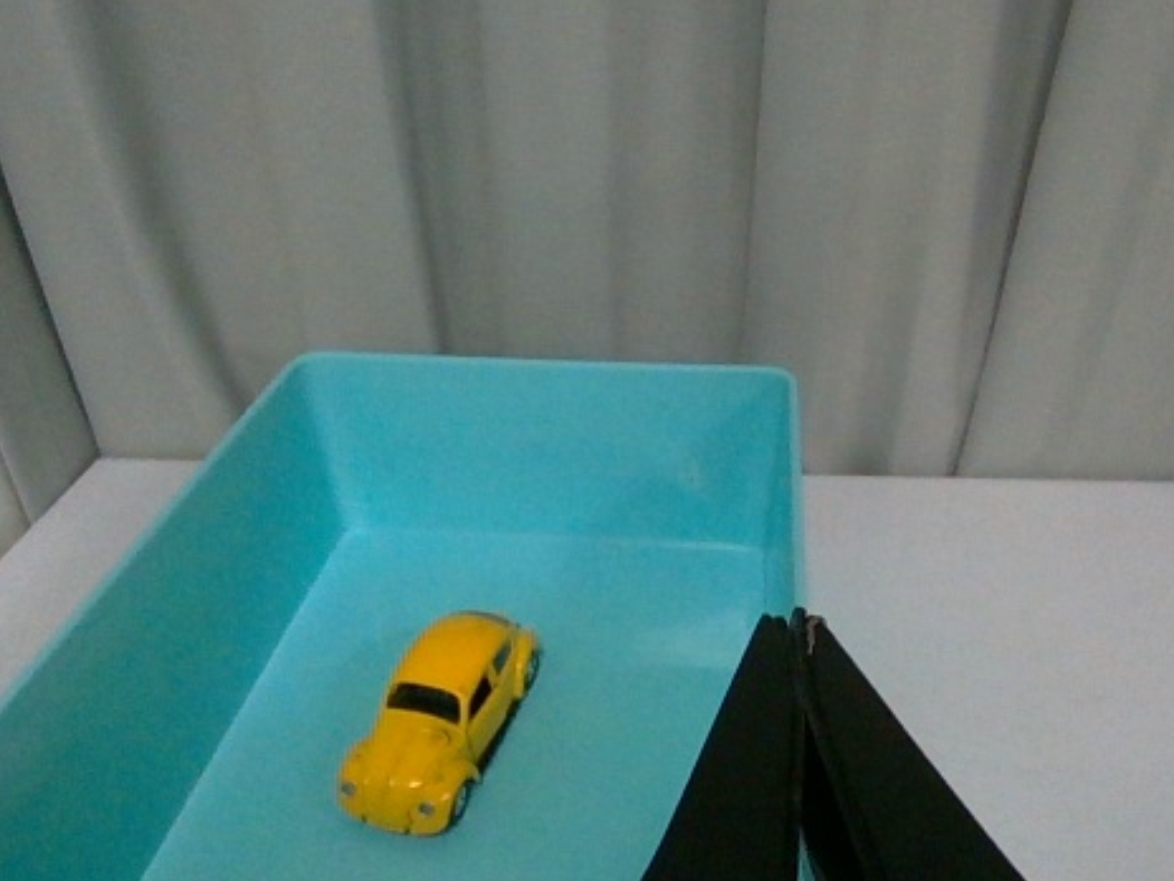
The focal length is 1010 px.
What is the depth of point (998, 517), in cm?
54.9
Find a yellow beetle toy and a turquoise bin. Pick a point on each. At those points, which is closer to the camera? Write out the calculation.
Yellow beetle toy: pixel (441, 722), depth ≈ 37.8 cm
Turquoise bin: pixel (254, 626), depth ≈ 44.1 cm
Compare the depths: 37.8 < 44.1
Answer: yellow beetle toy
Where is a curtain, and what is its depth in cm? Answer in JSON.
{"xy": [884, 120], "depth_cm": 45.6}
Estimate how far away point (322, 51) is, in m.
0.44
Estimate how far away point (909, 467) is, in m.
0.58
